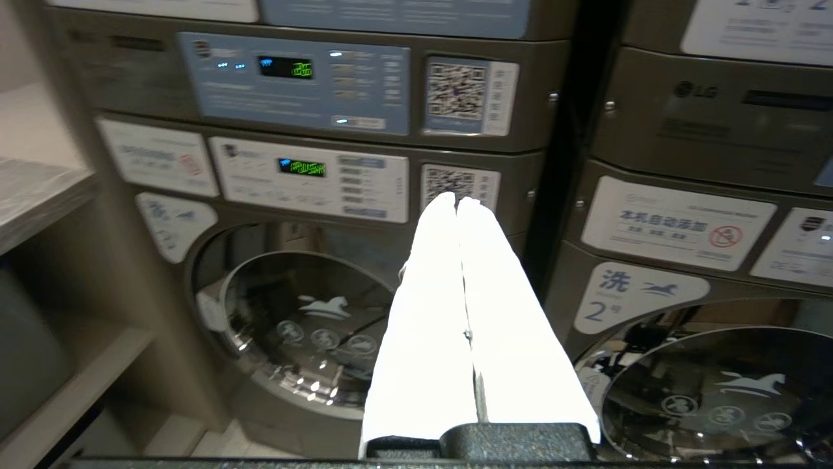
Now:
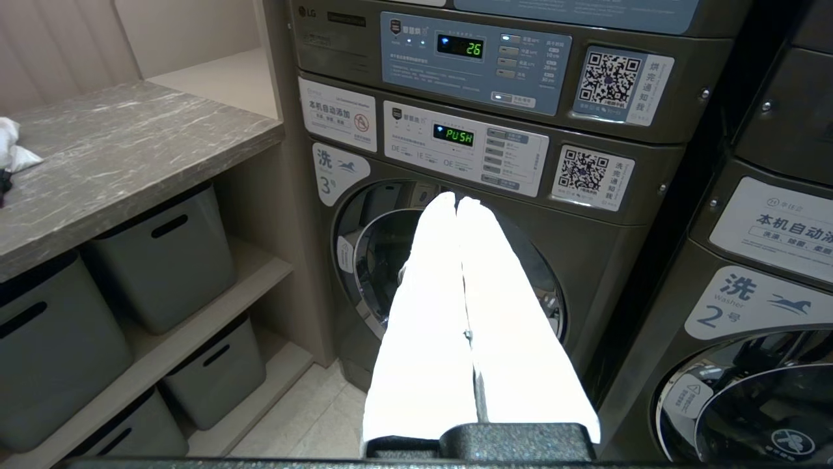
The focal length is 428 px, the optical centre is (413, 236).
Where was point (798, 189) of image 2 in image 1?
[651, 183]
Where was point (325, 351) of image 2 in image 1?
[216, 415]
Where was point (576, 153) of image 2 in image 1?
[439, 171]
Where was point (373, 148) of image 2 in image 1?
[213, 192]
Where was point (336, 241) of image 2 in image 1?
[196, 300]
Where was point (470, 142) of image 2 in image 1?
[322, 173]
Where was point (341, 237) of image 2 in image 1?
[201, 293]
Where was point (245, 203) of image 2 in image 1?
[70, 272]
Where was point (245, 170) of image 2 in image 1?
[53, 237]
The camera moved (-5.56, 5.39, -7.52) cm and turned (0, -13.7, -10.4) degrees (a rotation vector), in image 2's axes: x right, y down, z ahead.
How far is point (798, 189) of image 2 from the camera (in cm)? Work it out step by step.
Same point in image 1: (651, 183)
Lens distortion: small
With the camera's turn undone = (651, 183) rotated by (0, 13.7, 10.4) degrees = (816, 236)
Shift in y = 236 - 189 = 47 px
Pixels from centre = 236 - 236 = 0 px
Depth = (focal length * move down - pixels from centre * move ahead) / shift = (428 * 5.39 - 0 * (-7.52)) / 47 = (2306.92 - 0) / 47 = 2306.92 / 47 = 49.1 cm
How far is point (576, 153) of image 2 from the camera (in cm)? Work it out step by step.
Same point in image 1: (439, 171)
Lens distortion: small
With the camera's turn undone = (439, 171) rotated by (0, 13.7, 10.4) degrees = (557, 184)
Shift in y = 184 - 153 = 31 px
Pixels from centre = 184 - 236 = -52 px
Depth = (focal length * move down - pixels from centre * move ahead) / shift = (428 * 5.39 - (-52) * (-7.52)) / 31 = (2306.92 - 391.04) / 31 = 1915.88 / 31 = 61.8 cm
